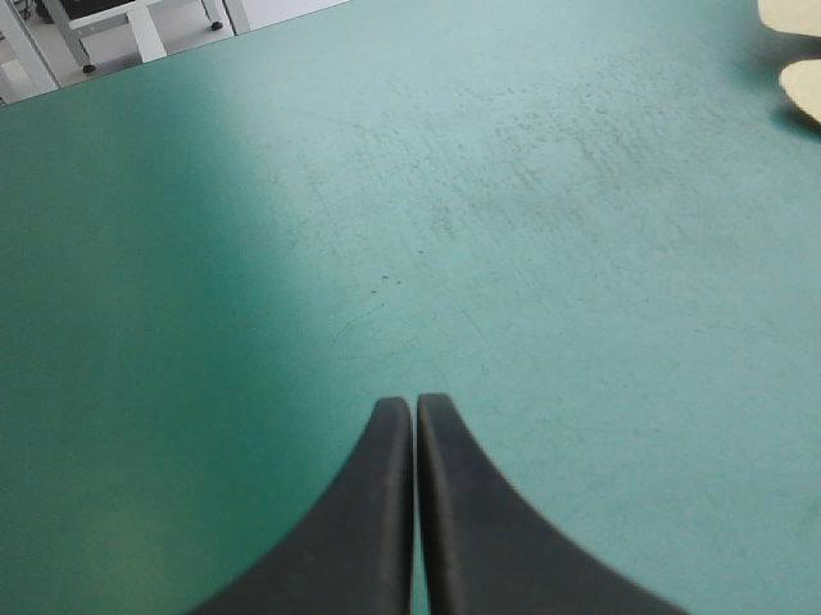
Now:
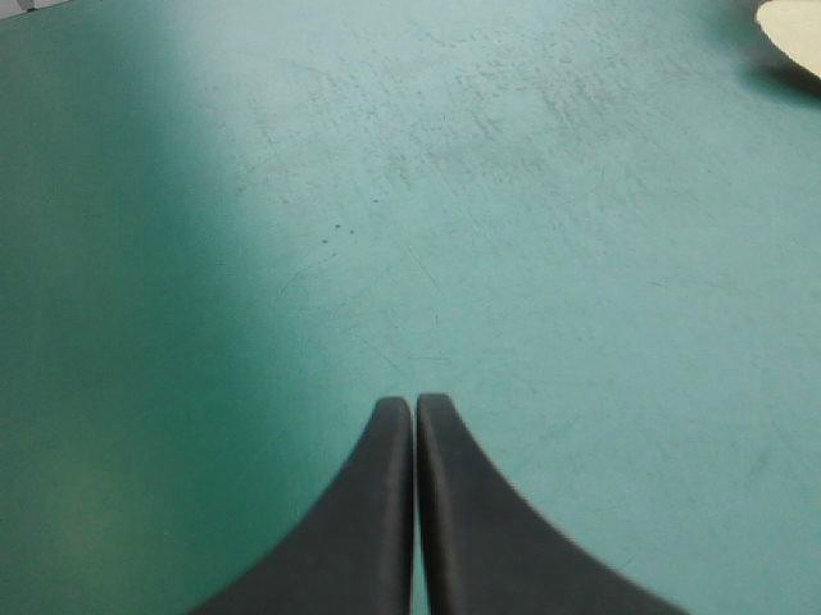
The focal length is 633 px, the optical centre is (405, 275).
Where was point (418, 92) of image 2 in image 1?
[459, 145]
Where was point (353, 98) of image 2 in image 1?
[397, 152]
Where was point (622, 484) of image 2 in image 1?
[672, 534]
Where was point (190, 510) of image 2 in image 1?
[252, 555]
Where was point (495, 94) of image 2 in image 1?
[534, 145]
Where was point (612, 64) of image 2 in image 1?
[648, 113]
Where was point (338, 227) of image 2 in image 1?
[385, 278]
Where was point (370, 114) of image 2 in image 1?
[413, 167]
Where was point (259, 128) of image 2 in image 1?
[309, 183]
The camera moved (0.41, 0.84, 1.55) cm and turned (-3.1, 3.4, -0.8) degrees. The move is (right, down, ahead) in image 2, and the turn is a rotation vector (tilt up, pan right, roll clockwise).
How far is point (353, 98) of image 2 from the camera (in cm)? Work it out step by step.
Match in image 1: (397, 152)
Lens distortion: small
With the camera's turn undone = (397, 152) rotated by (3.1, -3.4, 0.8) degrees = (361, 115)
Shift in y = 115 − 98 = 17 px
Pixels from centre = 115 − 275 = -160 px
Depth = (focal length × move down − pixels from centre × move ahead) ÷ shift = (633 × 0.84 − (-160) × 1.55) ÷ 17 = (531.72 − (-248)) ÷ 17 = 779.72 ÷ 17 = 45.9 cm
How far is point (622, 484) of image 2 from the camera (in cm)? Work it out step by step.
Match in image 1: (672, 534)
Lens distortion: small
With the camera's turn undone = (672, 534) rotated by (3.1, -3.4, 0.8) degrees = (621, 493)
Shift in y = 493 − 484 = 9 px, too small to triangulate
Estimated depth ≈ 25.5 cm
